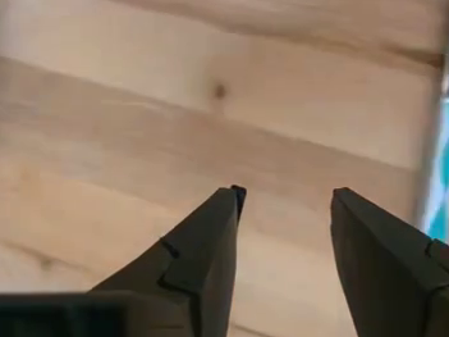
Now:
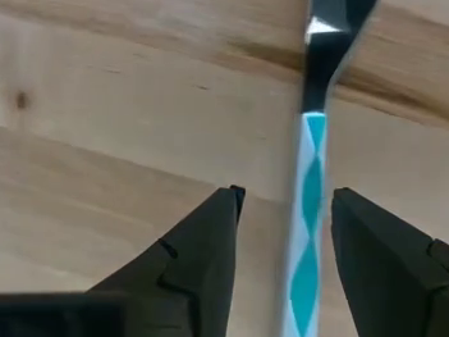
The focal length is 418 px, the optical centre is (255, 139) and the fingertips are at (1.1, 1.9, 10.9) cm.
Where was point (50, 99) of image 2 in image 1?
[243, 91]
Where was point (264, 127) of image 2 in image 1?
[410, 110]
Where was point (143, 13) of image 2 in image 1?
[321, 26]
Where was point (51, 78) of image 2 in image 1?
[246, 76]
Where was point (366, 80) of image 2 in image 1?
out of view
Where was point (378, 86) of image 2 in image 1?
out of view
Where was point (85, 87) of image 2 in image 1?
[270, 82]
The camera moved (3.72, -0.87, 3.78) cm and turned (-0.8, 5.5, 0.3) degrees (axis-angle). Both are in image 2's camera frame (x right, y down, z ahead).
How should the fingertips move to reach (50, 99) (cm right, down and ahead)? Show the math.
Match in image 1: (243, 91)
Lens distortion: small
Without the rotation = (243, 91) rotated by (0.8, -5.5, -0.3) degrees = (202, 85)
Shift in x = 202 − 50 = 152 px
Pixels from centre = 202 − 255 = -53 px
Depth = (focal length × move right − pixels from centre × move ahead) / shift = (418 × 3.72 − (-53) × 3.78) / 152 = (1554.96 − (-200.34)) / 152 = 1755.3 / 152 = 11.5 cm
Right of the camera = (x − centre x) × depth / focal length = (50 − 255) × 11.5 / 418 = -5.6 cm
Down from the camera = (y − centre y) × depth / focal length = (99 − 139) × 11.5 / 418 = -1.1 cm
From the fingertips = (right, down, depth) − fingertips = (-5.6, -1.1, 11.5) − (1.1, 1.9, 10.9) = (-6.7, -3.0, 0.6) cm
Between the fingers? no
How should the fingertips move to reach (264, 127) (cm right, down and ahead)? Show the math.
Match in image 1: (410, 110)
Lens distortion: small
Without the rotation = (410, 110) rotated by (0.8, -5.5, -0.3) degrees = (366, 104)
Shift in x = 366 − 264 = 102 px
Pixels from centre = 366 − 255 = 111 px
Depth = (focal length × move right − pixels from centre × move ahead) / shift = (418 × 3.72 − 111 × 3.78) / 102 = (1554.96 − 419.58) / 102 = 1135.38 / 102 = 11.1 cm
Right of the camera = (x − centre x) × depth / focal length = (264 − 255) × 11.1 / 418 = 0.2 cm
Down from the camera = (y − centre y) × depth / focal length = (127 − 139) × 11.1 / 418 = -0.3 cm
From the fingertips = (right, down, depth) − fingertips = (0.2, -0.3, 11.1) − (1.1, 1.9, 10.9) = (-0.9, -2.2, 0.2) cm
Between the fingers? no
